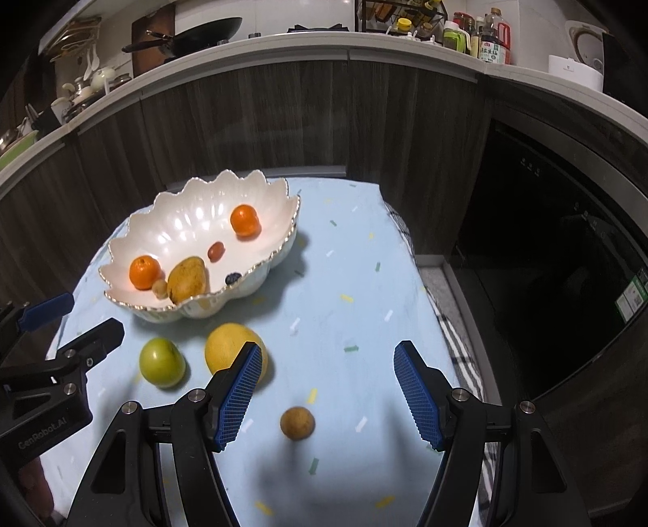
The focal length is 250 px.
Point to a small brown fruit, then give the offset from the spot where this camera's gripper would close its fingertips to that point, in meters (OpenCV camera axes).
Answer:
(297,423), offset (-0.024, 0.072, 0.037)

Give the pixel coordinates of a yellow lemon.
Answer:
(230, 350)

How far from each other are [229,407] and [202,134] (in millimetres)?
726

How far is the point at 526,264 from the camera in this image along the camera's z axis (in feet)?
1.508

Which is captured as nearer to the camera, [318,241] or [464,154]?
[318,241]

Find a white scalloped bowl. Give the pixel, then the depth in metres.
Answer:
(182, 219), 0.357 metres

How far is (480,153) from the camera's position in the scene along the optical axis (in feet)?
1.839

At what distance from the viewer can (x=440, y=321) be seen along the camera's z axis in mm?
244

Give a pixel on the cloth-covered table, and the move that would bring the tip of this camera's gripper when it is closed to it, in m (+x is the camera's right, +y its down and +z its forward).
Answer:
(357, 283), offset (0.032, -0.032, 0.155)

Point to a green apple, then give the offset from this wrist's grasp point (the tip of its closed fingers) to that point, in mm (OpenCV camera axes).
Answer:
(163, 361), offset (-148, 36, 50)

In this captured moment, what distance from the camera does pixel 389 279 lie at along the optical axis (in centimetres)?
28.4

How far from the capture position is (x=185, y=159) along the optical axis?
0.598 meters

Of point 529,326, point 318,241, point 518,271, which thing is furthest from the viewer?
point 518,271

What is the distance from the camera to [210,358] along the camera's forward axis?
0.179m

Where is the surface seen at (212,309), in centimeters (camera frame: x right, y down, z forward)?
(-11.0, 2.8, 22.1)

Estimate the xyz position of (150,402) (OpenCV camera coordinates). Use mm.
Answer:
(-179, 123, 182)

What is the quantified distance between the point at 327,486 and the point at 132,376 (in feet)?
0.747

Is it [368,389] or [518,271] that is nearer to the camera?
[368,389]

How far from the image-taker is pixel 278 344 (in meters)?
0.237

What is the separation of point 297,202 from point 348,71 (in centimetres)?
45.3

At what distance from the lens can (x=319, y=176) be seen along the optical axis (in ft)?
2.190

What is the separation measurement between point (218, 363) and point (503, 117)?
756mm
